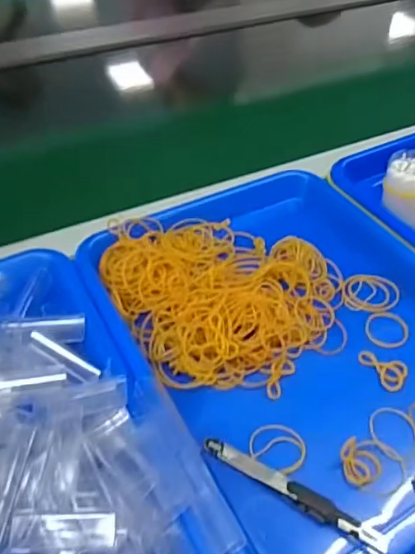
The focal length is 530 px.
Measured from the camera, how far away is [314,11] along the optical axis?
1.847 meters

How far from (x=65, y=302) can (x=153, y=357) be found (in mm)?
87

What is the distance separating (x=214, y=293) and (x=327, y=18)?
73.63 inches

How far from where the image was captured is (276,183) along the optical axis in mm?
500

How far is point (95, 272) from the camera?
16.84 inches

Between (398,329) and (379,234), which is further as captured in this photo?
(379,234)

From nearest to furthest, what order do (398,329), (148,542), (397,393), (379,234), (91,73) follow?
(148,542) → (397,393) → (398,329) → (379,234) → (91,73)

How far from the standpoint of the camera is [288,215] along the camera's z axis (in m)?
0.506

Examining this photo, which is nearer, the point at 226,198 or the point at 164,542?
the point at 164,542

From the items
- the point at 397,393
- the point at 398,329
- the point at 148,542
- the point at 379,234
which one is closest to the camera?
the point at 148,542

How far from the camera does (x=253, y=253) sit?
0.465 meters

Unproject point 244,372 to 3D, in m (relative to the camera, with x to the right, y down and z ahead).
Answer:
(0.027, 0.068, 0.384)

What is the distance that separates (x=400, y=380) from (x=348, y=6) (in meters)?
1.834

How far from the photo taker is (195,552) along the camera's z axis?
0.949ft

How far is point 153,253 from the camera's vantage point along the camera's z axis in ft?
1.434

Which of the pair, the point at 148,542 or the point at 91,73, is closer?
the point at 148,542

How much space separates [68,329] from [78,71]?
1.466 metres

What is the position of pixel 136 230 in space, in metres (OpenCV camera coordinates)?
(-0.061, -0.040, 0.459)

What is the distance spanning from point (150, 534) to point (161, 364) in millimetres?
121

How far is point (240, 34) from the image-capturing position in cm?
267.4

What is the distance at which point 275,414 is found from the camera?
0.374 m

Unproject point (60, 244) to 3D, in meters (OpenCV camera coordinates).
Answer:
(-0.152, -0.034, 0.554)

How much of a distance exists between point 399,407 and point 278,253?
16.1 cm
